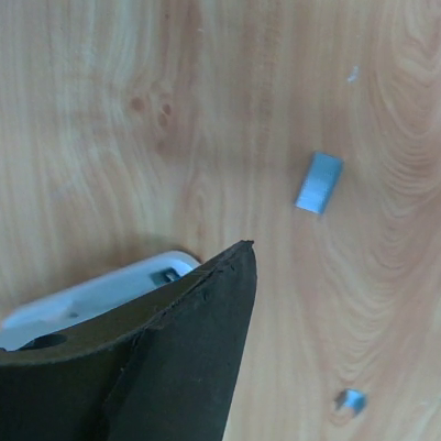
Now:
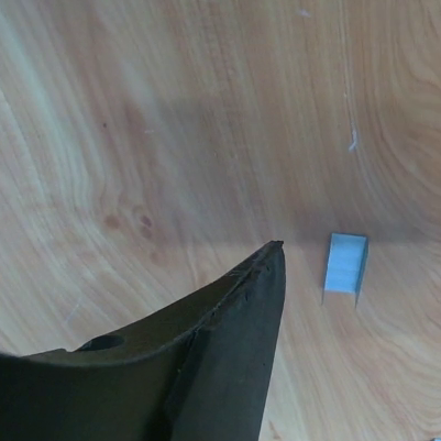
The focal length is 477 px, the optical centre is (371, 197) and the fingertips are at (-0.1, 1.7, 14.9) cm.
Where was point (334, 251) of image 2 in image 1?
[313, 169]
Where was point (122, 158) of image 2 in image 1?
[169, 49]
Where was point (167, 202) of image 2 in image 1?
[191, 96]
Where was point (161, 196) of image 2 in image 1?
[188, 89]
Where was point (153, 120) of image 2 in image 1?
[208, 21]
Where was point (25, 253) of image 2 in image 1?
[45, 119]
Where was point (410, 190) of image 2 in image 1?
[384, 125]
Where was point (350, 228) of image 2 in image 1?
[331, 149]
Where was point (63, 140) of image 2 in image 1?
[127, 22]
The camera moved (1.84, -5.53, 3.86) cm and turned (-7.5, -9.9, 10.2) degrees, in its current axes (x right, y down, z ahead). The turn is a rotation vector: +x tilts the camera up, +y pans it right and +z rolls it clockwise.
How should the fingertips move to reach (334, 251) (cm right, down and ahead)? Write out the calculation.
Same point in image 1: (313, 169)
Lens distortion: small
Corrected for the turn = (313, 169) rotated by (7.5, 9.9, -10.2) degrees = (385, 110)
Parallax in y = 110 − 251 = -141 px
Pixels from centre = 110 − 197 = -87 px
Depth = (focal length × move down − pixels from centre × move ahead) ÷ parallax = (477 × (-5.53) − (-87) × 3.86) ÷ (-141) = (-2637.81 − (-335.82)) ÷ (-141) = -2301.99 ÷ (-141) = 16.3 cm
Right of the camera = (x − centre x) × depth ÷ focal length = (334 − 371) × 16.3 ÷ 477 = -1.3 cm
Down from the camera = (y − centre y) × depth ÷ focal length = (251 − 197) × 16.3 ÷ 477 = 1.8 cm
From the fingertips = (right, down, depth) − fingertips = (-1.3, 1.8, 16.3) − (-0.1, 1.7, 14.9) = (-1.2, 0.1, 1.4) cm
Between the fingers? maybe
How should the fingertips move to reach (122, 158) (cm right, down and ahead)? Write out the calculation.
Same point in image 1: (169, 49)
Lens distortion: small
Corrected for the turn = (169, 49) rotated by (7.5, 9.9, -10.2) degrees = (226, 20)
Parallax in y = 20 − 158 = -138 px
Pixels from centre = 20 − 197 = -177 px
Depth = (focal length × move down − pixels from centre × move ahead) ÷ parallax = (477 × (-5.53) − (-177) × 3.86) ÷ (-138) = (-2637.81 − (-683.22)) ÷ (-138) = -1954.59 ÷ (-138) = 14.2 cm
Right of the camera = (x − centre x) × depth ÷ focal length = (122 − 371) × 14.2 ÷ 477 = -7.4 cm
Down from the camera = (y − centre y) × depth ÷ focal length = (158 − 197) × 14.2 ÷ 477 = -1.2 cm
From the fingertips = (right, down, depth) − fingertips = (-7.4, -1.2, 14.2) − (-0.1, 1.7, 14.9) = (-7.3, -2.9, -0.7) cm
Between the fingers? no
